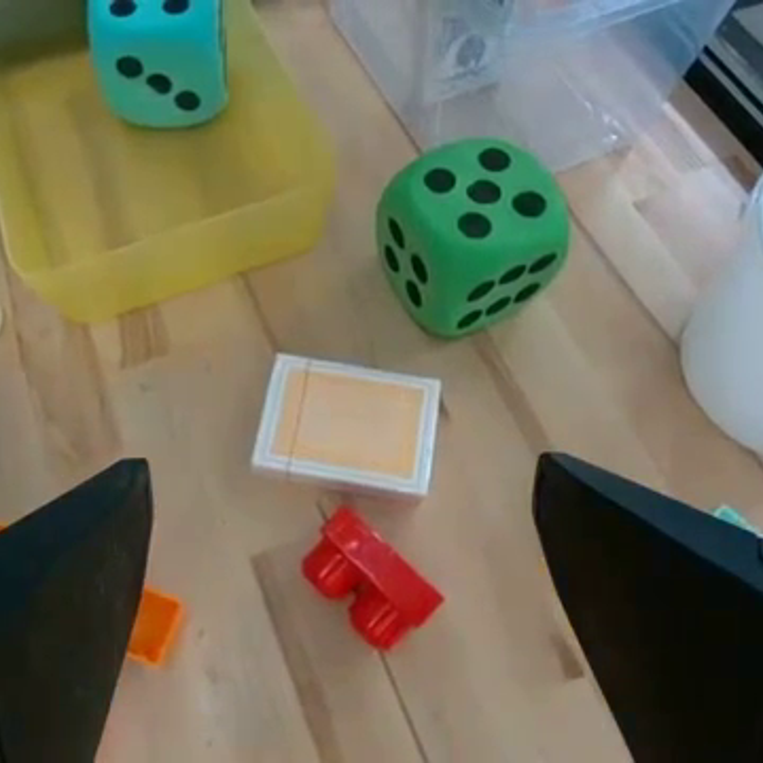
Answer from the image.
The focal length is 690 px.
The small red block @ [374, 577]: offset from the fingertips, in the hand frame (meters)? Return JSON. Count left and down and forward as positive.
Answer: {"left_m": -0.026, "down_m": 0.142, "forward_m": 0.170}
Quick check: fingertips to the white-and-orange card pack @ [348, 424], along the approach axis, how far (meters)? Return JSON.
Answer: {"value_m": 0.236}
With a tolerance of 0.04 metres, is the gripper pointed at the white-and-orange card pack @ [348, 424]? Return JSON.
Answer: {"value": false}
